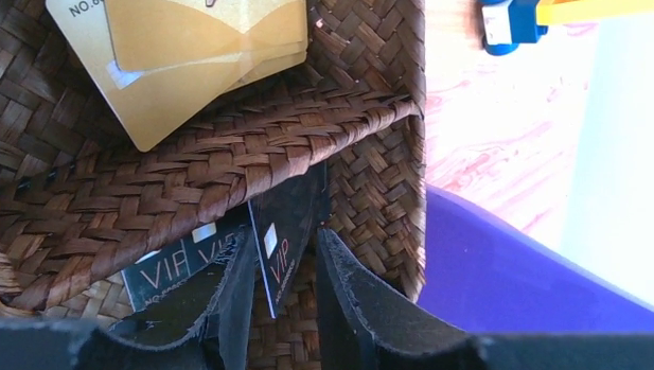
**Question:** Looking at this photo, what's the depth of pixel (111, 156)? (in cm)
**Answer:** 16 cm

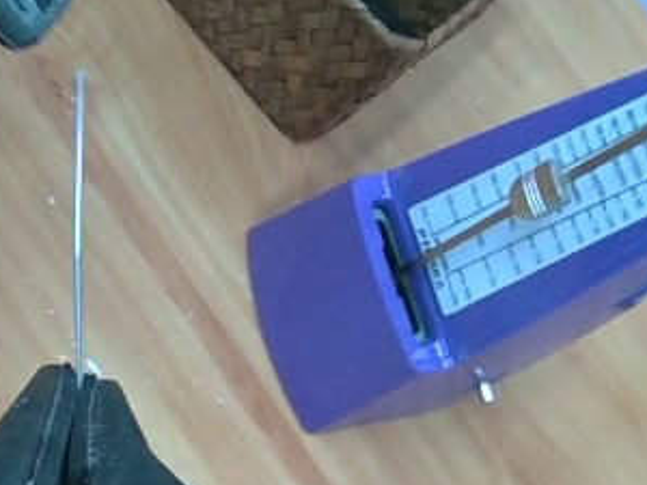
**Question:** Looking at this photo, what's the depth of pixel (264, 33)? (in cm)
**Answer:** 42 cm

